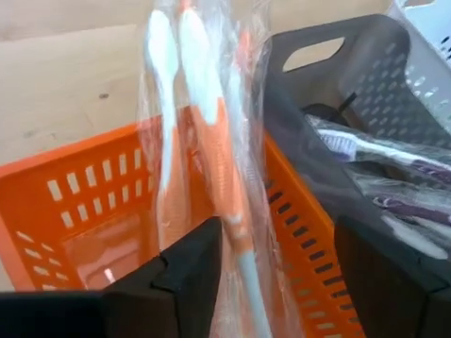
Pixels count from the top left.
With the gripper as reference, the orange tray at pixel [64, 199] sits to the left.
To point right at the toothbrush at pixel [209, 113], I need to shift 0.026 m left and 0.036 m up.
The gripper's remaining advance to be level with the orange tray at pixel [64, 199] is 0.019 m.
